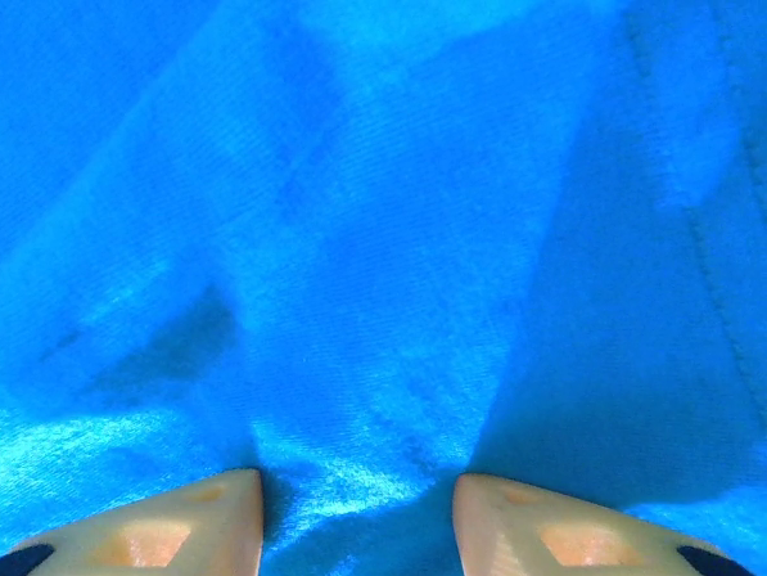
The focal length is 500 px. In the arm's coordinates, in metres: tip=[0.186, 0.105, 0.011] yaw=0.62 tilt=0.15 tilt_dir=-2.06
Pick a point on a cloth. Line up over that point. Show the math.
Cloth: pixel (365, 251)
Where the gripper would land: (363, 493)
Offset right in the picture ≈ 0.000 m
Offset up in the picture ≈ 0.049 m
Picture right, in the arm's axes = (cos(yaw), sin(yaw)) = (cos(0.62), sin(0.62)) = (0.814, 0.581)
Picture up, in the arm's axes = (-sin(yaw), cos(yaw)) = (-0.581, 0.814)
Move = offset right × picture right + offset up × picture up = 0.000 × (0.814, 0.581) + 0.049 × (-0.581, 0.814) = (-0.028, 0.040) m
Target = tip + move = (0.186, 0.105) + (-0.028, 0.040) = (0.158, 0.145) m
Distance to move = √((-0.028)² + 0.040²) = 0.049 m
Already lined up (within 0.02 m)? 0.049 ≥ 0.02, so no
